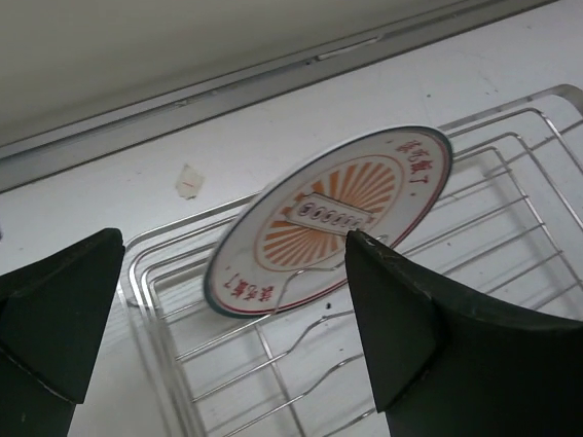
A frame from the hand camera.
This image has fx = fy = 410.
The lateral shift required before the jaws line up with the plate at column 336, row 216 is 59 mm to the right.
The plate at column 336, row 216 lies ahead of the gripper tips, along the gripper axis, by 62 mm.
